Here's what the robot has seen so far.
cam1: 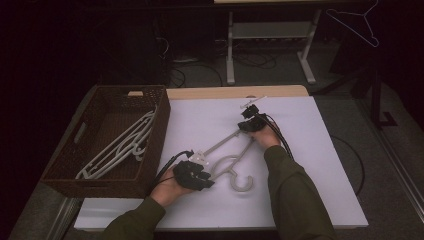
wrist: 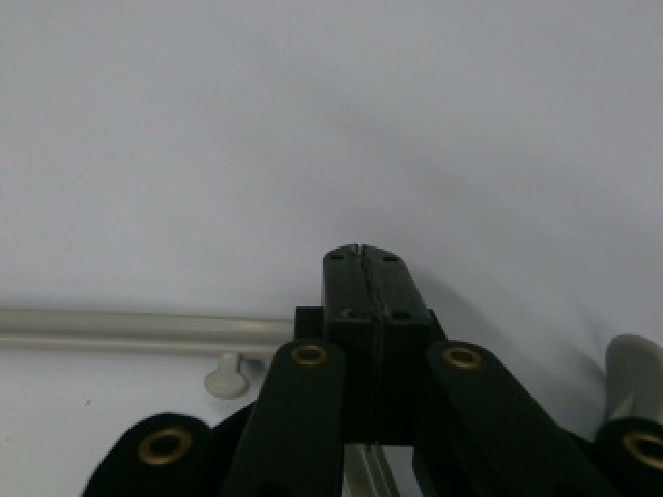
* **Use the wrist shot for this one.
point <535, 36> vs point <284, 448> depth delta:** 10.7 centimeters
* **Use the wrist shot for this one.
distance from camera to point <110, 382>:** 12.5 centimeters
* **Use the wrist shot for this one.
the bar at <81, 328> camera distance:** 12.8 centimeters
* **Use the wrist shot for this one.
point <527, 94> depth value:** 15.5 centimeters
